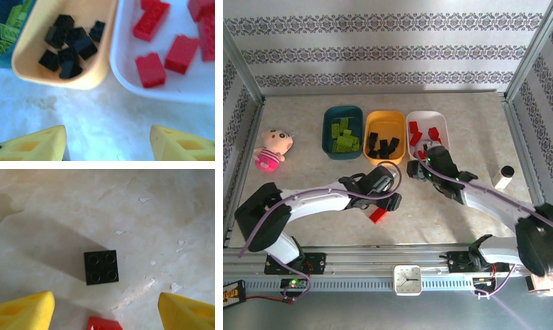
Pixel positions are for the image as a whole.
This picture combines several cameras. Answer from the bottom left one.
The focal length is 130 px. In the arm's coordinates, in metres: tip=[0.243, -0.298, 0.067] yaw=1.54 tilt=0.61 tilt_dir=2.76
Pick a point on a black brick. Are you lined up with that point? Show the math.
Black brick: at (101, 267)
Where the gripper would land, going straight down: (95, 287)
Error right in the image ≈ 0.002 m
Error up in the image ≈ 0.022 m
Image right, in the arm's axes = (cos(yaw), sin(yaw)) = (cos(1.54), sin(1.54)) = (0.031, 1.000)
Image up, in the arm's axes = (-sin(yaw), cos(yaw)) = (-1.000, 0.031)
Move = error right × image right + error up × image up = 0.002 × (0.031, 1.000) + 0.022 × (-1.000, 0.031) = (-0.022, 0.003) m
New position = tip + move = (0.243, -0.298) + (-0.022, 0.003) = (0.221, -0.295) m
Distance to move = √((-0.022)² + 0.003²) = 0.022 m
Lined up (within 0.02 m)? 0.022 ≥ 0.02, so no
